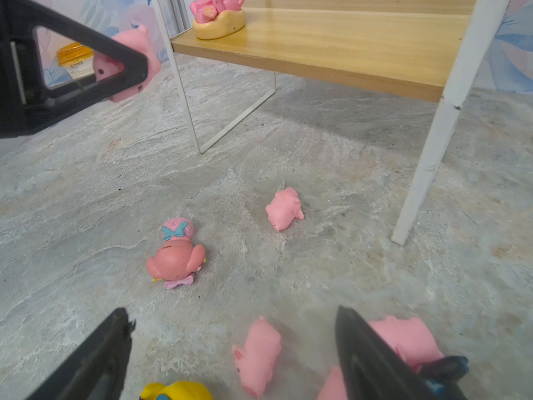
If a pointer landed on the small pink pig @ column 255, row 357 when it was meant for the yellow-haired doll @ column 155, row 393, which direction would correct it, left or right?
Left
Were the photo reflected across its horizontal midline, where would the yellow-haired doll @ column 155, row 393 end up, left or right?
Left
